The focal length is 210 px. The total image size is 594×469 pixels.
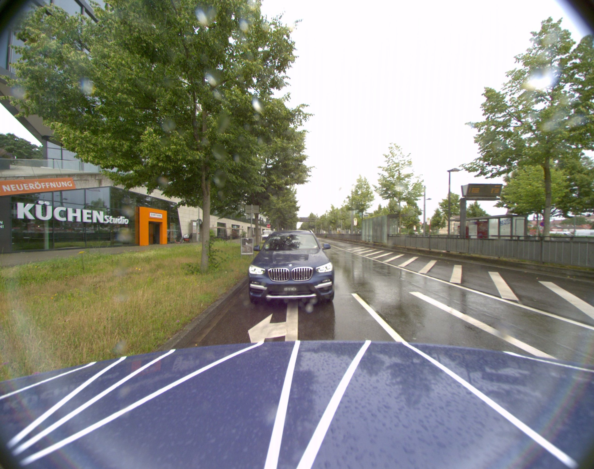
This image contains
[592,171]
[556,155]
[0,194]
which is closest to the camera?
[556,155]

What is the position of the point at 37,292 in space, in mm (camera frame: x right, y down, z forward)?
(-5859, 1256, 4696)

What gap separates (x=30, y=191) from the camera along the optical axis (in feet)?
42.2

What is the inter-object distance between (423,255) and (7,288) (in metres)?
17.0

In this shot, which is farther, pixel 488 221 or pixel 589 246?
pixel 488 221

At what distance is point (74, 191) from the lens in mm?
15313

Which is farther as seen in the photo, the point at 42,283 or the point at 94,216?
the point at 94,216

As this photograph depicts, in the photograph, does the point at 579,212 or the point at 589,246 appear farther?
the point at 579,212

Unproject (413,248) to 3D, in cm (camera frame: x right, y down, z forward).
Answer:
(809, 85, 1470)

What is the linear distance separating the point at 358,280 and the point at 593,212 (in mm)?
34273

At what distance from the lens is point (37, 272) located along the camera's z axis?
6.87 metres

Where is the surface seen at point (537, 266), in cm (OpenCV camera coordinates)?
(825, 103, 721)

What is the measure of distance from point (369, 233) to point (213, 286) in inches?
806

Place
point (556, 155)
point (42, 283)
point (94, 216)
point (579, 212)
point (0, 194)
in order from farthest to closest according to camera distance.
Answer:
point (579, 212), point (94, 216), point (0, 194), point (556, 155), point (42, 283)

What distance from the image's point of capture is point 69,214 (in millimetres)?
14893

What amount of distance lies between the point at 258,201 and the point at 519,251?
1440 centimetres

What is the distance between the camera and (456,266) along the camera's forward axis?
31.6 ft

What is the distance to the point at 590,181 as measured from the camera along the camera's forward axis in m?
22.3

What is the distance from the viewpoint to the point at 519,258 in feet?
24.9

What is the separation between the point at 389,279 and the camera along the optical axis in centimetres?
737

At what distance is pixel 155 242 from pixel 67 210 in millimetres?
10107

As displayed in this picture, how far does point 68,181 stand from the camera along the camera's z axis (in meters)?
14.9

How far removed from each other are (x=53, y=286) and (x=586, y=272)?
1437 centimetres
